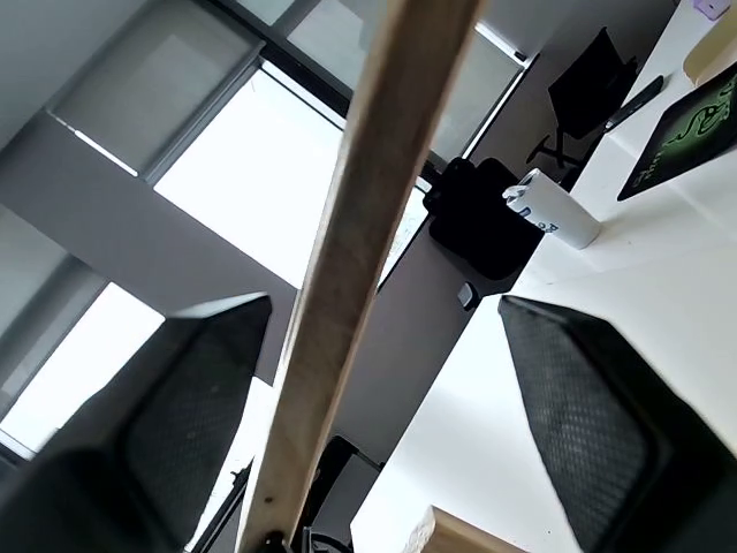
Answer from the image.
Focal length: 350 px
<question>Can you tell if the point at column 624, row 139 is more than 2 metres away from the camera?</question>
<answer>No</answer>
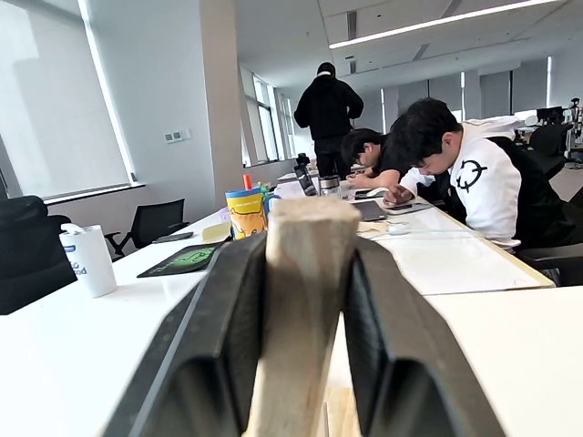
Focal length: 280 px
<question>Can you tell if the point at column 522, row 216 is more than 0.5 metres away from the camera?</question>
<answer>Yes</answer>
